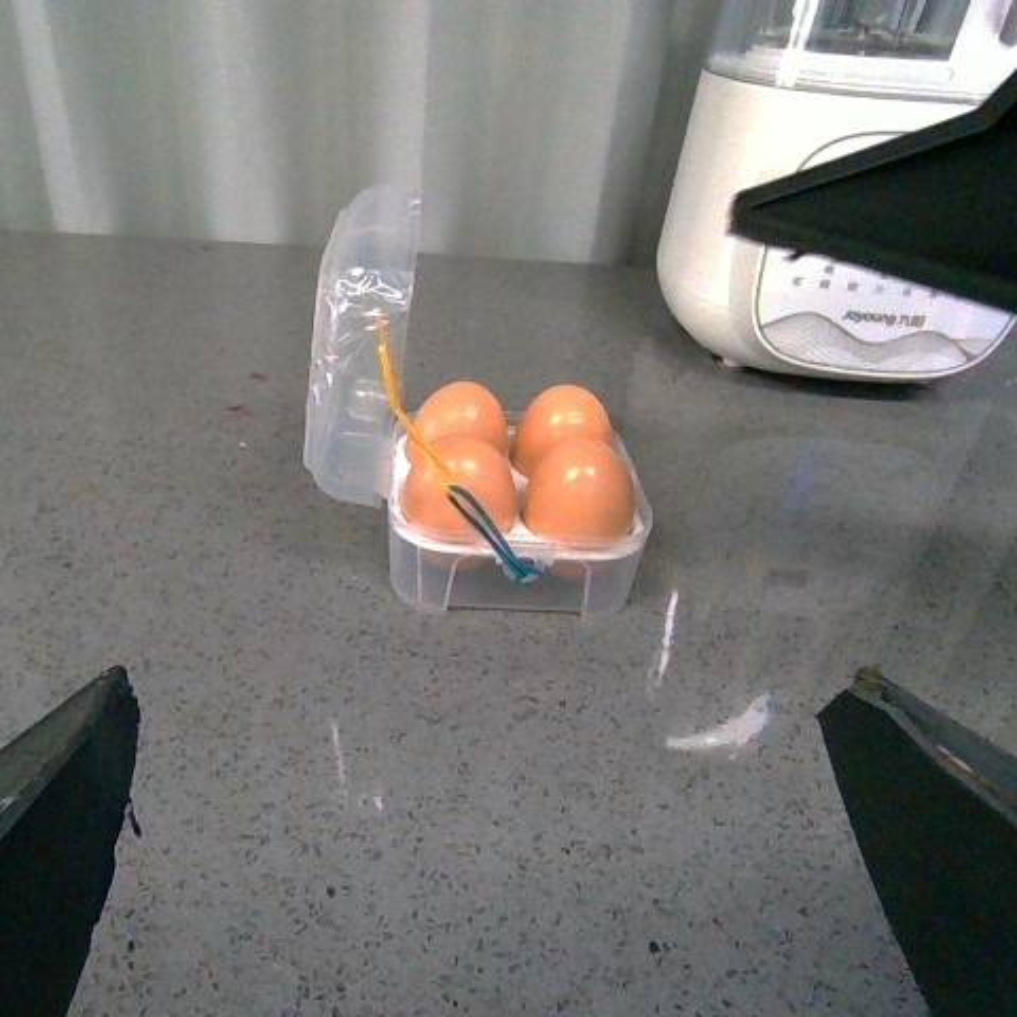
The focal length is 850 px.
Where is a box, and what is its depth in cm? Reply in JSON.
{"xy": [352, 435], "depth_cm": 30.0}
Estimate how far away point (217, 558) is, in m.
0.35
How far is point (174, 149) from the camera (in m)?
0.72
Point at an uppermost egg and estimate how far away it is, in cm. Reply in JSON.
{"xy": [564, 412], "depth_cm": 35.0}
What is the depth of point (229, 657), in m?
0.30
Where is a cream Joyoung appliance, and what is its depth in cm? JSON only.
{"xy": [810, 83], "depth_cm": 45.8}
